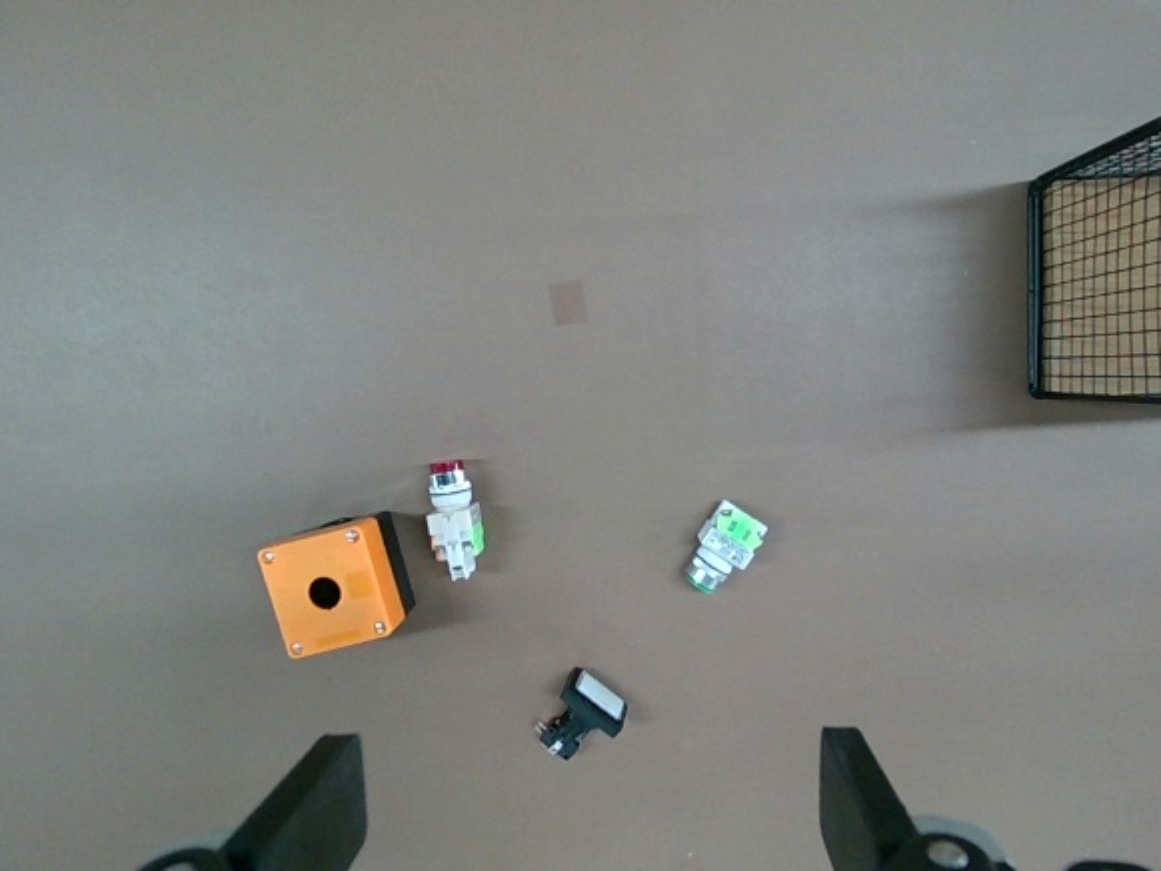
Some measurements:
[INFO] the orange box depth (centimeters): 51
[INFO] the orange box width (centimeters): 9
